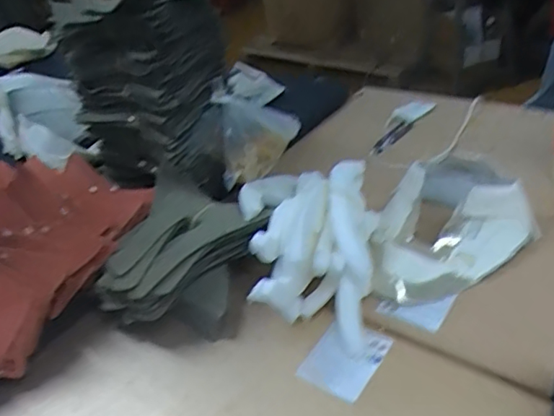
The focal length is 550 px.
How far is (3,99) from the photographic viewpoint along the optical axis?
112.2 cm

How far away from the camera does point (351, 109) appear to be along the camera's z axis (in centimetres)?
101.9

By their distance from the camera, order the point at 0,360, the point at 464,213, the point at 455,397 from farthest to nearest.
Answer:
the point at 464,213 → the point at 0,360 → the point at 455,397

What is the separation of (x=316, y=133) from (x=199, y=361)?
0.490m

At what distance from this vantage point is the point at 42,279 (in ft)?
1.937

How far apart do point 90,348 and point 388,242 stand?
0.379 meters

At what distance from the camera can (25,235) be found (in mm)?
649

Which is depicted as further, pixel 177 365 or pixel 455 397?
pixel 177 365

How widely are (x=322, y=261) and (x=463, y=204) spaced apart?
0.642ft

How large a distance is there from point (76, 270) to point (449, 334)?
16.51 inches

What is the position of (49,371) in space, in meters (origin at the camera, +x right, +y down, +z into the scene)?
(-0.257, 0.185, 0.627)

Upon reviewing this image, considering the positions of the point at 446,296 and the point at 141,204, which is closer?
the point at 446,296

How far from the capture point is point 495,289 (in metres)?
0.615

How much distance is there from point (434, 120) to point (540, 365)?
48.1 centimetres

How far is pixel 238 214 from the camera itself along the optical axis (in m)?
0.649

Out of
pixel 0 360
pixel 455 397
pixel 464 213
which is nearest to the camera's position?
pixel 455 397

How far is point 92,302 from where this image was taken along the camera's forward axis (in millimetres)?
672

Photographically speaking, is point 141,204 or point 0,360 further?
point 141,204

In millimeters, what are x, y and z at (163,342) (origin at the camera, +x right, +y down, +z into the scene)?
(-131, 155, 637)

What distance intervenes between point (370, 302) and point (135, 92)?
39.2 cm

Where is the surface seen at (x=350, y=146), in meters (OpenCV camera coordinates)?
(0.133, -0.111, 0.994)

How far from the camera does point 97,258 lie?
65.0 centimetres

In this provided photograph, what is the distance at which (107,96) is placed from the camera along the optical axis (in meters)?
0.766
